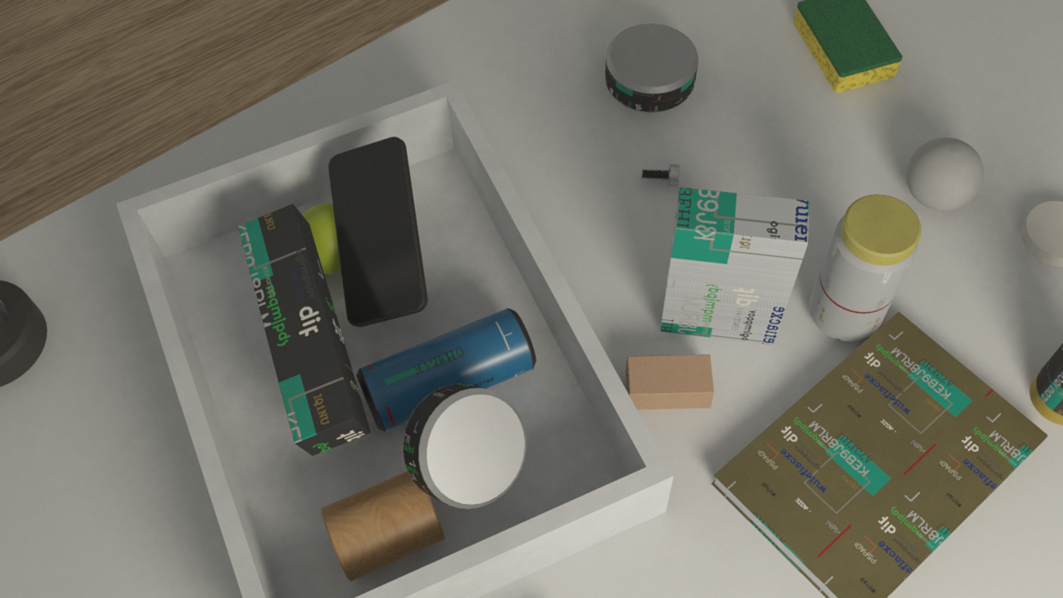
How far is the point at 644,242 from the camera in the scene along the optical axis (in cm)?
96.0

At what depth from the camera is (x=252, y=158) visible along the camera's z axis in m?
0.924

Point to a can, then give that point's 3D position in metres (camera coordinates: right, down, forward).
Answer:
(446,363), at (-0.065, 0.049, 0.846)

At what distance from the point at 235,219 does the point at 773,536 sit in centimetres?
52.0

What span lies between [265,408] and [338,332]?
97 mm

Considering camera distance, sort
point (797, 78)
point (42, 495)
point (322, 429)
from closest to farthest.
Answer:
point (322, 429), point (42, 495), point (797, 78)

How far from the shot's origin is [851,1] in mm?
1054

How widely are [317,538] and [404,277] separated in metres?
0.209

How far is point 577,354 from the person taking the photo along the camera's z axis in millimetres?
850

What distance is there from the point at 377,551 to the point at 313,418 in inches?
4.14

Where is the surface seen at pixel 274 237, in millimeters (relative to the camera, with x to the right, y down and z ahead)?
(-200, -48, 864)

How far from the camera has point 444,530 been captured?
0.833 meters

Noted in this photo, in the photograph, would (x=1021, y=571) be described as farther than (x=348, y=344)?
No

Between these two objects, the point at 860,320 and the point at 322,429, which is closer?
the point at 322,429

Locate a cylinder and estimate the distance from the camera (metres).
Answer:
[381,525], 0.780 metres

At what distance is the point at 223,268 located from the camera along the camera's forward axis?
3.138 feet

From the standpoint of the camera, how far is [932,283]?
3.052ft

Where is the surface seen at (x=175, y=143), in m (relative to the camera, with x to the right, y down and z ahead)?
(-0.603, -0.263, 1.876)

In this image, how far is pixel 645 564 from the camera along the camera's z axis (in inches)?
32.24
